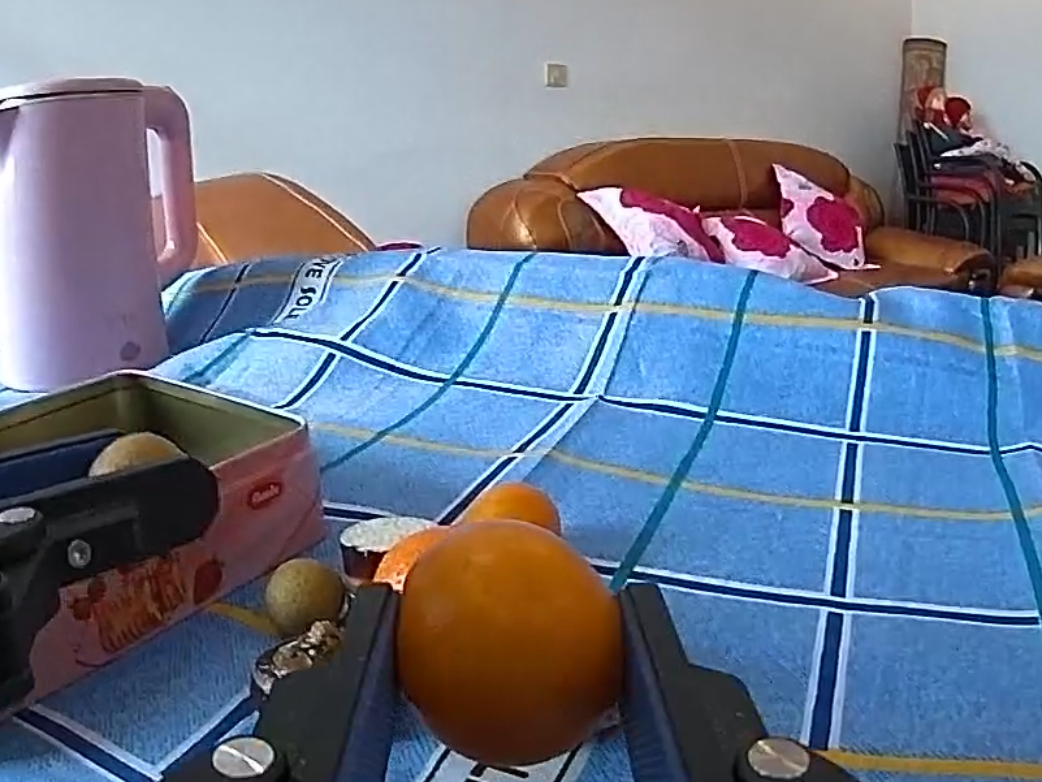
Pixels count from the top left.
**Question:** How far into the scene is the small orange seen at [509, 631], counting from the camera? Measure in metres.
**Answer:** It's 0.105 metres away.

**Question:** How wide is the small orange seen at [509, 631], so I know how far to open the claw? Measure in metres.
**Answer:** Around 0.031 metres across.

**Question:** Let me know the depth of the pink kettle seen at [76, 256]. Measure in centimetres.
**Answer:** It's 48.4 centimetres away.

